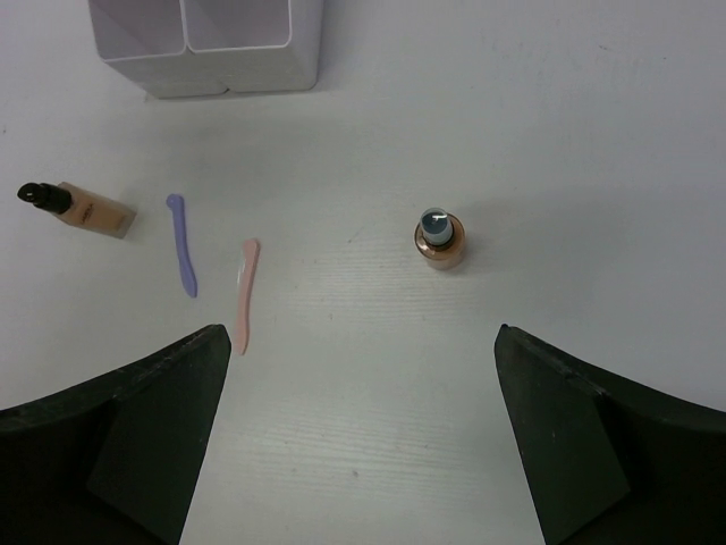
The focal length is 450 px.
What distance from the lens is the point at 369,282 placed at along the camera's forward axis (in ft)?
1.267

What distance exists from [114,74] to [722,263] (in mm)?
595

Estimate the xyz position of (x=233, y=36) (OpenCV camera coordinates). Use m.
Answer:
(-0.120, -0.223, 0.423)

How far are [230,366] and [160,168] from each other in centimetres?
21.3

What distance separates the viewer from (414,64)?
402mm

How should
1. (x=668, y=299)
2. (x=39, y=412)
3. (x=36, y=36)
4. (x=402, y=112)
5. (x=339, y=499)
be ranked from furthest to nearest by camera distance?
(x=36, y=36) > (x=402, y=112) > (x=339, y=499) > (x=668, y=299) > (x=39, y=412)

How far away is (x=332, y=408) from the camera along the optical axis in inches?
14.96

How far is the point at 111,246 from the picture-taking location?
1.485ft

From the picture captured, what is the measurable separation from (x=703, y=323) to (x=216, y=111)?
0.458 meters

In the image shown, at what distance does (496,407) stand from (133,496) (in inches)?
12.17

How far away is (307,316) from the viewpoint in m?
0.395

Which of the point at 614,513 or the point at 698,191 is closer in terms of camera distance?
the point at 614,513

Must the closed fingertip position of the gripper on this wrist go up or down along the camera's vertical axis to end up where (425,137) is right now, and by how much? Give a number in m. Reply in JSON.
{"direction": "up", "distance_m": 0.137}

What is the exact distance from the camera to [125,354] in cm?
43.3

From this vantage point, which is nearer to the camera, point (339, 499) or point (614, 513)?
point (614, 513)

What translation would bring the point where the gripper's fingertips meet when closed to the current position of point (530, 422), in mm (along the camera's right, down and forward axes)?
(45, 19, -33)

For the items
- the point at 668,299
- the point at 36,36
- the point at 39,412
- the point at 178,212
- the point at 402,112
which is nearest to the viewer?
the point at 39,412

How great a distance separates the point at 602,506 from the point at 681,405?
0.023 metres

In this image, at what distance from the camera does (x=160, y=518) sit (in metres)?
0.100

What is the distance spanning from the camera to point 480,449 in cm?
34.9

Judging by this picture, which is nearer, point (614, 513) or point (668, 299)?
point (614, 513)

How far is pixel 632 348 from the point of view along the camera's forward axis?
0.332m

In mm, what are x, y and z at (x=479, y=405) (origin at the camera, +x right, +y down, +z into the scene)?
(95, 107, 353)

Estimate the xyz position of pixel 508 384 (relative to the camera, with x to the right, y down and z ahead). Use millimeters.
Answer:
(45, 34, 134)

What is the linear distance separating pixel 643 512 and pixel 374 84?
399mm

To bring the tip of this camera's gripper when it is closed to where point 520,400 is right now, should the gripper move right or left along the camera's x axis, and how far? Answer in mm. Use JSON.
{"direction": "right", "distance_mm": 45}

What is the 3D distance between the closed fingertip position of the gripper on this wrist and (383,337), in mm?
232
